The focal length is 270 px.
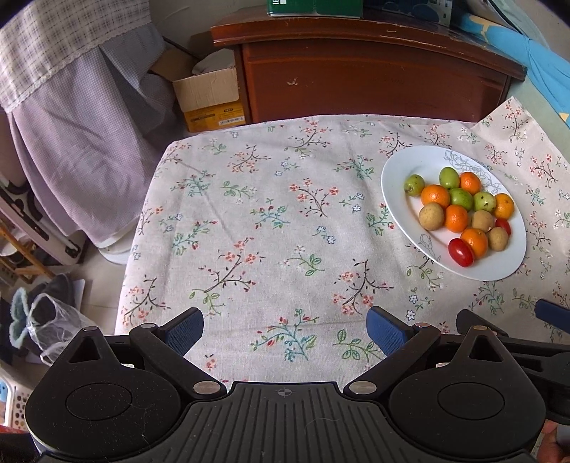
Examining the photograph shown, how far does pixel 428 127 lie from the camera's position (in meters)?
0.358

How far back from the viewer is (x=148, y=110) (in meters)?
0.403

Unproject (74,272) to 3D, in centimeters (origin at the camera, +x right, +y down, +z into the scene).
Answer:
(-65.5, 8.1, 63.1)

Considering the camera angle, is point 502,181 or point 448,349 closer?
point 448,349

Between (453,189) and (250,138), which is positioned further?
(250,138)

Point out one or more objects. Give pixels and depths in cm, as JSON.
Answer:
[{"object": "cardboard box", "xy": [208, 95], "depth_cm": 42.9}, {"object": "tomato", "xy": [461, 251], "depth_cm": 20.7}, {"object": "plate", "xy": [402, 171], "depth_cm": 28.8}]

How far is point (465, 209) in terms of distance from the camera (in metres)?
0.233

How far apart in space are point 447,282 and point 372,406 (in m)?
0.215

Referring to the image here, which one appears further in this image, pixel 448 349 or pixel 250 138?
pixel 250 138

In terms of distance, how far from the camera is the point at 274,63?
0.288 m

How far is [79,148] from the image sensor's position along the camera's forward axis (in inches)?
14.12

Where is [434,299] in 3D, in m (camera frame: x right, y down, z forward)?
(0.134, 0.048, 0.211)

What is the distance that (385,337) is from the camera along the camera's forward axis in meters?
0.111

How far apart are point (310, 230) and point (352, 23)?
0.847ft

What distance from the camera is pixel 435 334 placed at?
0.085 meters

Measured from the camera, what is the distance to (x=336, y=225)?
26.3 centimetres

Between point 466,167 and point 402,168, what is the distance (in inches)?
4.26

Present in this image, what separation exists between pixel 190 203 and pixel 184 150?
10.6cm
